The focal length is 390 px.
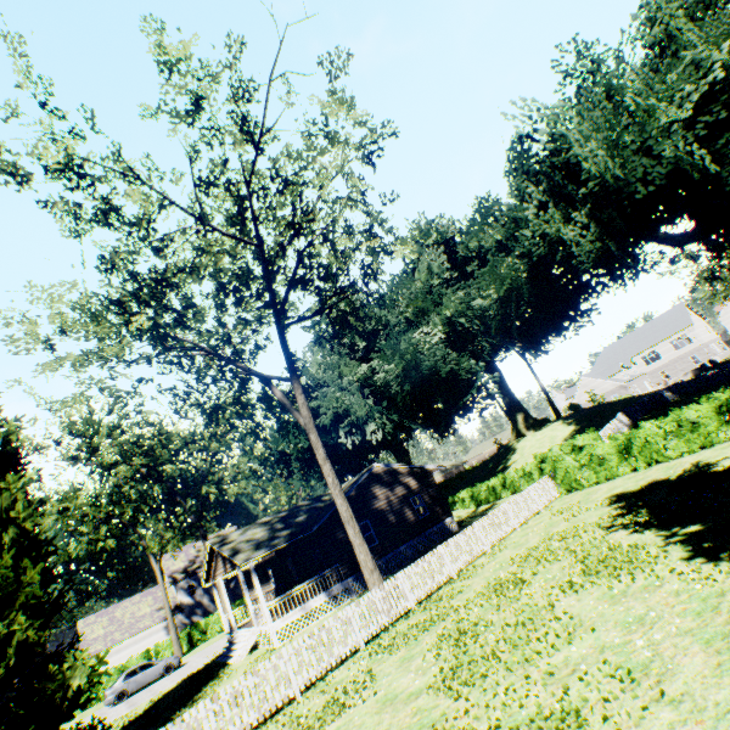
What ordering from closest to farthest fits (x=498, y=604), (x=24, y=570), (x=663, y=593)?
(x=663, y=593)
(x=498, y=604)
(x=24, y=570)

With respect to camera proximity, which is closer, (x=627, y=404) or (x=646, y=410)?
(x=646, y=410)

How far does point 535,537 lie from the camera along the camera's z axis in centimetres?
1661

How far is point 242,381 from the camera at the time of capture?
814 inches

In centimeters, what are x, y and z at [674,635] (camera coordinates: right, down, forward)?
(509, 445, 644)

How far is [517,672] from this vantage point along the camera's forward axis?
7.59 metres

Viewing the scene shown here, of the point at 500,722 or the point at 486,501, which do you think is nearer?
the point at 500,722

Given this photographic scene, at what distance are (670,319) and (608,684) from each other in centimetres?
8132

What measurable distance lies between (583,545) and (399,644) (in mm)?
6590

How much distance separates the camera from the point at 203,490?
3909cm

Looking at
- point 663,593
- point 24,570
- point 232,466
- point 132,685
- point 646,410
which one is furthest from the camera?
point 232,466

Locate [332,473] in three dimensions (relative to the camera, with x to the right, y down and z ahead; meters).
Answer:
(-1.45, 4.90, 17.54)

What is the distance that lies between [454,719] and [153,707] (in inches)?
853

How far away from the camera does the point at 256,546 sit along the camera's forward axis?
73.9ft

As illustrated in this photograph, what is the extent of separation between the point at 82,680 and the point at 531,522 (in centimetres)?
1924

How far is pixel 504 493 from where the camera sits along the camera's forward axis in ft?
113

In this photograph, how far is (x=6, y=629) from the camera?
12791mm

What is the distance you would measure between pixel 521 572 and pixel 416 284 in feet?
111

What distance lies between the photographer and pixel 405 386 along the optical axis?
128 feet

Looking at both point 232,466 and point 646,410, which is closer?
point 646,410

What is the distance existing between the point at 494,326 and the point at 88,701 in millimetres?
44019

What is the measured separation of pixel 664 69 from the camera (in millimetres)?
18214

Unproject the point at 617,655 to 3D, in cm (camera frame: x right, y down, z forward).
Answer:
(429, 493, 665)
